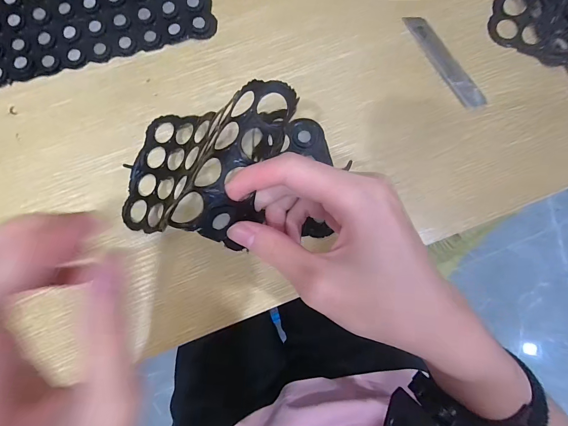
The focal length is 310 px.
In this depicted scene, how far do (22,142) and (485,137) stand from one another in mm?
394

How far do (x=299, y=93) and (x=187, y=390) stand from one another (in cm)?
37.2

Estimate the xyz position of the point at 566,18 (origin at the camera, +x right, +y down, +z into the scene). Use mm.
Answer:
(247, -169, 270)

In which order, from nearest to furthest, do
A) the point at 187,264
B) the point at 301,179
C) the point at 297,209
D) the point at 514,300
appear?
the point at 301,179, the point at 297,209, the point at 187,264, the point at 514,300

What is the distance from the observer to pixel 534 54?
279mm

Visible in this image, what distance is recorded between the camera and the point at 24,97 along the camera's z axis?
10.54 inches

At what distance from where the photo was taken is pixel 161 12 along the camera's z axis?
27.8cm

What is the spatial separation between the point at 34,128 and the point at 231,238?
0.221 m

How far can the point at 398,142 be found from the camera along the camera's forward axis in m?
0.268

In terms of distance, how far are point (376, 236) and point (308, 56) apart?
20.7 centimetres

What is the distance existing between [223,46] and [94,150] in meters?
0.143

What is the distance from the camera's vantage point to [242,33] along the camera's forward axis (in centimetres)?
28.0

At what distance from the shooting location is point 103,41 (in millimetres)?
274

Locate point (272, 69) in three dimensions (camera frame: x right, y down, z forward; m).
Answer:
(-0.010, -0.127, 0.274)

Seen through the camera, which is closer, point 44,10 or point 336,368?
point 44,10

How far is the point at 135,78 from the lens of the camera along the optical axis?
0.271m

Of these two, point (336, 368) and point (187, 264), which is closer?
point (187, 264)

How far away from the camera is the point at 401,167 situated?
0.264m

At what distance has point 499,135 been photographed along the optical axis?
0.269 m

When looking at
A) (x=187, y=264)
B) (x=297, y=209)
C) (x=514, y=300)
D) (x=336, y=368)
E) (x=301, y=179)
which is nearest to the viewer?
(x=301, y=179)

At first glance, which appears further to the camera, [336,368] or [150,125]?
[336,368]

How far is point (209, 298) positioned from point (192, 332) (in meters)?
0.029

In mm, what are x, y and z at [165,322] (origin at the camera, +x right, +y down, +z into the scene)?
(-92, 84, 240)
